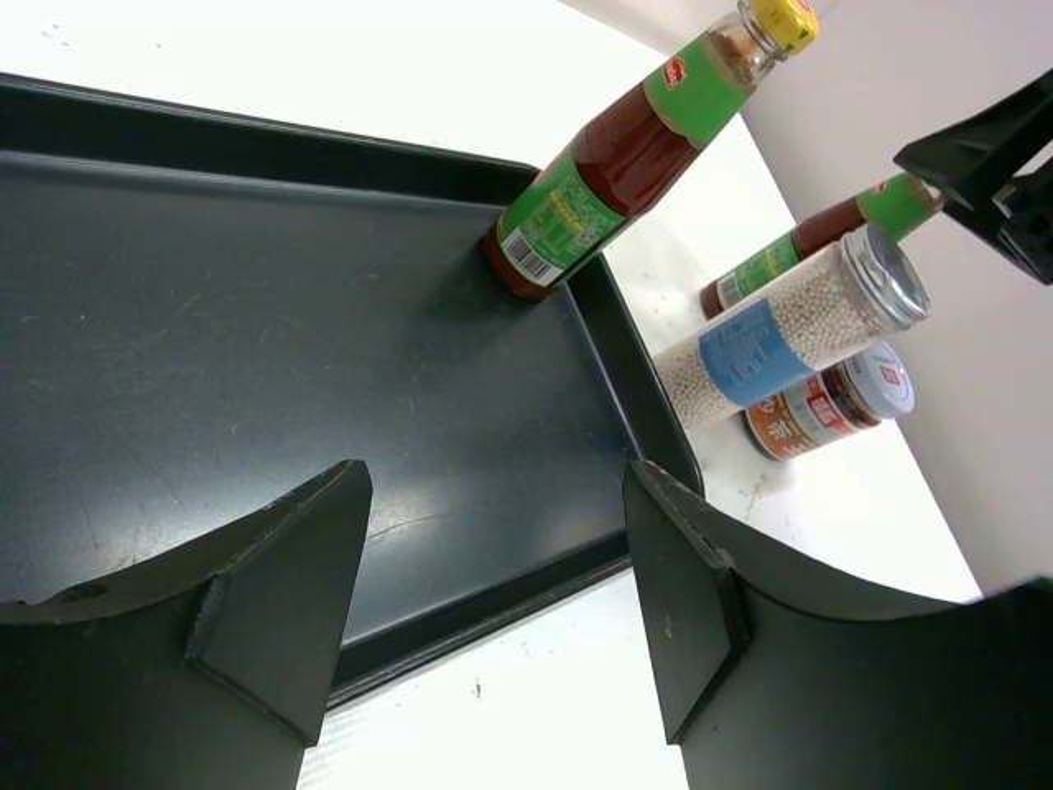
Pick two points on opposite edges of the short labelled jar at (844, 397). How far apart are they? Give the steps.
Actual size ≈ 10.7 cm
Edges: (751, 436), (906, 373)
Size in the image = √((906 - 751)² + (436 - 373)²) = 167 px
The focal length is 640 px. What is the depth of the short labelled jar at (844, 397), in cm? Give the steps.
Depth = focal length × actual size / size in the image = 640 × 10.7 / 167 = 41.0 cm
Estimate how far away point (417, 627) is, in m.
0.248
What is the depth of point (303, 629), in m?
0.105
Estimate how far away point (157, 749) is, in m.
0.067
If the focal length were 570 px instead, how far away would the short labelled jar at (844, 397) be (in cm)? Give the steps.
Depth = focal length × actual size / size in the image = 570 × 10.7 / 167 = 36.5 cm
